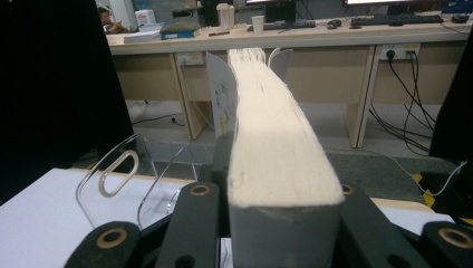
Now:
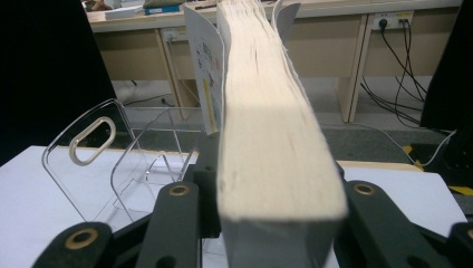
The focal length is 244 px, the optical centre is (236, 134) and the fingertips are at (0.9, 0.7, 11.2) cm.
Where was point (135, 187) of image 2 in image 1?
[153, 214]
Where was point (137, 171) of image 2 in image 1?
[155, 199]
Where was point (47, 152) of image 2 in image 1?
[81, 186]
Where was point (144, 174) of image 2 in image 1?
[162, 203]
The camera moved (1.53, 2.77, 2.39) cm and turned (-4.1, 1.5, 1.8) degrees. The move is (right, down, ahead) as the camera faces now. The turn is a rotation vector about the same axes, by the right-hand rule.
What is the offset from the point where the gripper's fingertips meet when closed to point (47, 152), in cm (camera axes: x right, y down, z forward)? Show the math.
Match in image 1: (81, 186)
Lens distortion: small
Corrected for the turn = (81, 186) rotated by (4.1, -1.5, -1.8) degrees = (75, 174)
Disparity in x = 75 - 47 = 28 px
Pixels from centre = 75 - 236 = -161 px
Depth = (focal length * move right - pixels from centre * move ahead) / disparity = (244 * 1.53 - (-161) * 2.39) / 28 = (373.32 - (-384.79)) / 28 = 758.11 / 28 = 27.1 cm
Right of the camera: about -21.3 cm
Down from the camera: about 2.0 cm
From the fingertips = (right, down, depth) - fingertips = (-21.3, 2.0, 27.1) - (0.9, 0.7, 11.2) = (-22.2, 1.3, 15.9) cm
Would the fingertips close on that exact spot? no
